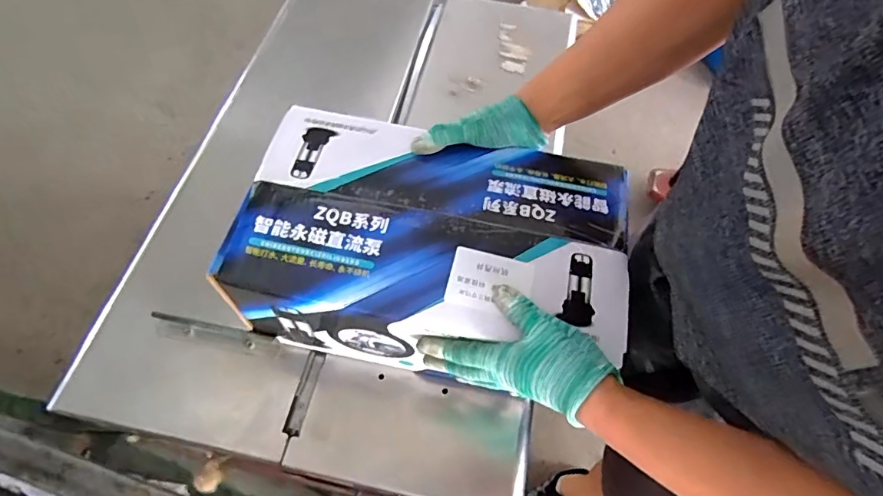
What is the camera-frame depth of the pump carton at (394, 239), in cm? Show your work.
Opposite edges: (227, 231), (629, 305)
Physical span parallel to the image plane ≈ 46.1 cm
Span in pixels = sqrt((629 - 227)^2 + (305 - 231)^2) = 409 px
Focal length ≈ 500 px
Depth = focal length * physical span / span in pixels = 500 * 46.1 / 409 = 56.4 cm
